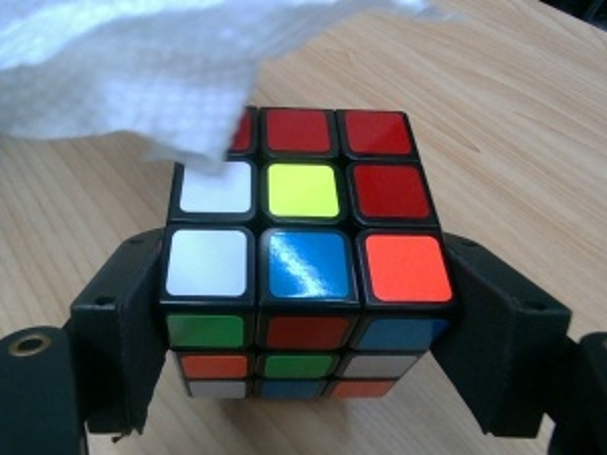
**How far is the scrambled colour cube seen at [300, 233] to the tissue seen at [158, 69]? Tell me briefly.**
Around 3.9 cm, point to point.

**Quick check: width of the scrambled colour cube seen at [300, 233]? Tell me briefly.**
5.0 cm or so.

